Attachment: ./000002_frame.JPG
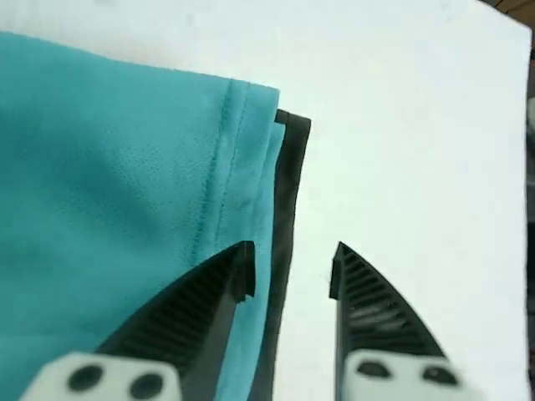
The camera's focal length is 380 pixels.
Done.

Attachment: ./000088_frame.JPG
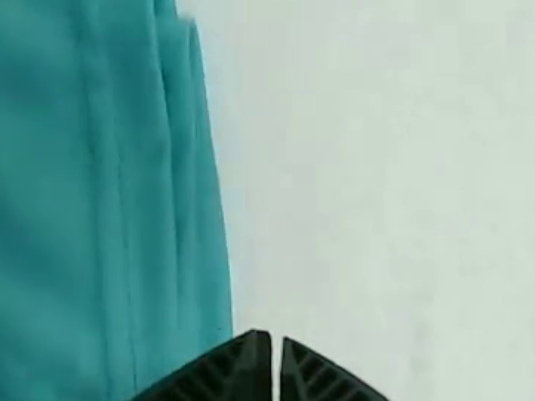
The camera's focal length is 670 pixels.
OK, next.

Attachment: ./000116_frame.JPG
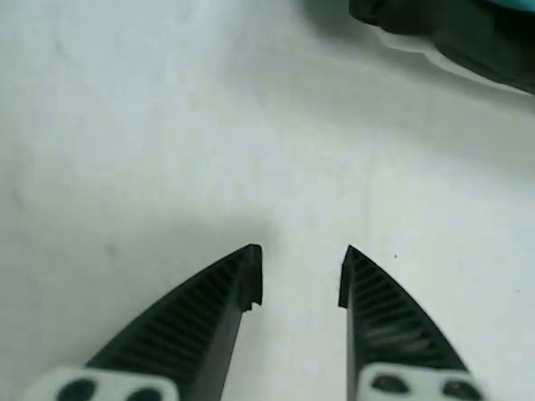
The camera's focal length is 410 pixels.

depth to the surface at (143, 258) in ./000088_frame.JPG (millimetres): 176
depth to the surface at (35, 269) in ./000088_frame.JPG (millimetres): 177
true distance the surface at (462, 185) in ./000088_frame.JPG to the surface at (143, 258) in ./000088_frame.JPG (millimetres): 87
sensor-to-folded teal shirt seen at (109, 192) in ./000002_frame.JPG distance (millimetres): 135
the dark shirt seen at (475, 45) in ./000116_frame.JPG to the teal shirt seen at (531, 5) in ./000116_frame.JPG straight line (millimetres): 19
